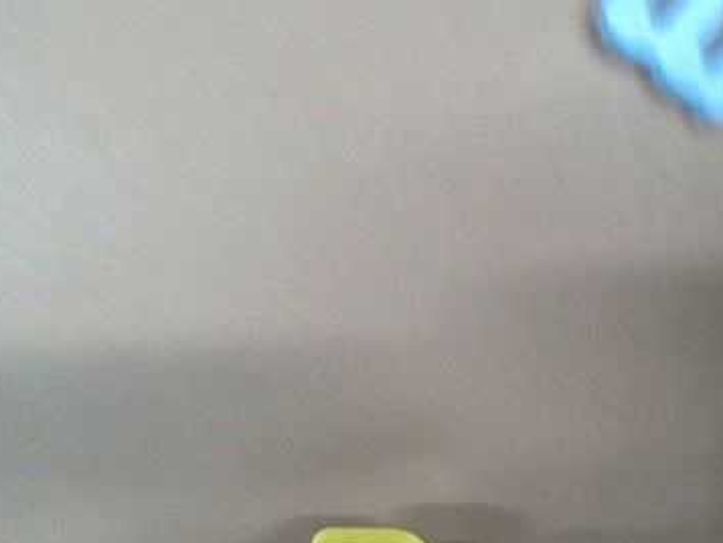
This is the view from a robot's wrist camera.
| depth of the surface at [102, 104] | 0.177m. |
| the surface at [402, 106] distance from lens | 0.170m. |
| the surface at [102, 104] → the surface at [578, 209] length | 0.104m. |
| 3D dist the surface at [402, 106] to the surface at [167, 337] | 0.072m. |
